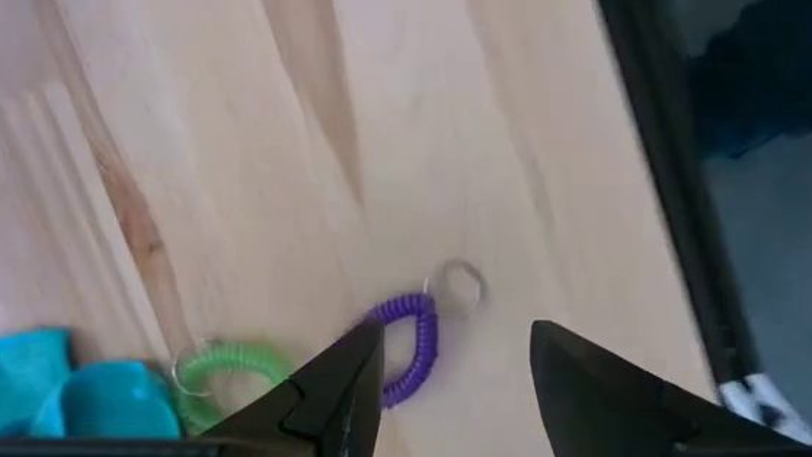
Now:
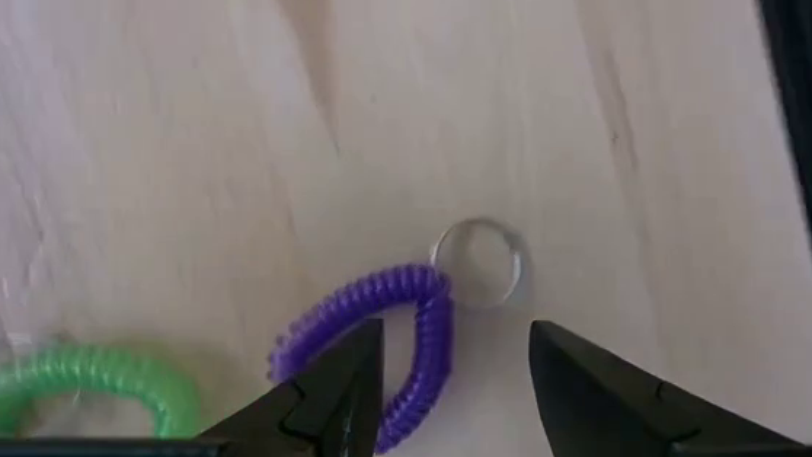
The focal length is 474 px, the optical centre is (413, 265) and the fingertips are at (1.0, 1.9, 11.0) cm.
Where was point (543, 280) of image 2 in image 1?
[497, 297]
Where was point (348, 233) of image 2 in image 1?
[373, 273]
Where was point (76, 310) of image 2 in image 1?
[228, 323]
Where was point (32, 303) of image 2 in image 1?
[205, 319]
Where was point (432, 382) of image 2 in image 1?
[427, 361]
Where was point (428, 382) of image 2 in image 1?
[425, 362]
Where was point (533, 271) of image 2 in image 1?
[489, 292]
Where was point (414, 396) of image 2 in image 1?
[416, 370]
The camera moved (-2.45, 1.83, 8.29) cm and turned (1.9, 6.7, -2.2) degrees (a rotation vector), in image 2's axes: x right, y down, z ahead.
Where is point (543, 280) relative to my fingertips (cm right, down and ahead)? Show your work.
In image 1: (497, 297)
Lens distortion: small
Without the rotation = (497, 297) rotated by (-1.9, -6.7, 2.2) degrees = (439, 314)
Parallax in x = 439 - 543 = -104 px
Pixels from centre = 439 - 413 = 26 px
Depth = (focal length · move right - pixels from centre · move ahead) / parallax = (474 · (-2.45) - 26 · 8.29) / (-104) = (-1161.3 - 215.54) / (-104) = -1376.84 / (-104) = 13.2 cm
Right of the camera = (x - centre x) · depth / focal length = (543 - 413) · 13.2 / 474 = 3.6 cm
Down from the camera = (y - centre y) · depth / focal length = (280 - 265) · 13.2 / 474 = 0.4 cm
From the fingertips = (right, down, depth) - fingertips = (3.6, 0.4, 13.2) - (1.0, 1.9, 11.0) = (2.6, -1.5, 2.2) cm
Between the fingers? no
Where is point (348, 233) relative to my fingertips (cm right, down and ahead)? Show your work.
In image 1: (373, 273)
Lens distortion: small
Without the rotation = (373, 273) rotated by (-1.9, -6.7, 2.2) degrees = (316, 286)
Parallax in y = 286 - 233 = 53 px
Pixels from centre = 286 - 265 = 21 px
Depth = (focal length · move down - pixels from centre · move ahead) / parallax = (474 · 1.83 - 21 · 8.29) / 53 = (867.42 - 174.09) / 53 = 693.33 / 53 = 13.1 cm
Right of the camera = (x - centre x) · depth / focal length = (348 - 413) · 13.1 / 474 = -1.8 cm
Down from the camera = (y - centre y) · depth / focal length = (233 - 265) · 13.1 / 474 = -0.9 cm
From the fingertips = (right, down, depth) - fingertips = (-1.8, -0.9, 13.1) - (1.0, 1.9, 11.0) = (-2.8, -2.8, 2.1) cm
Between the fingers? no
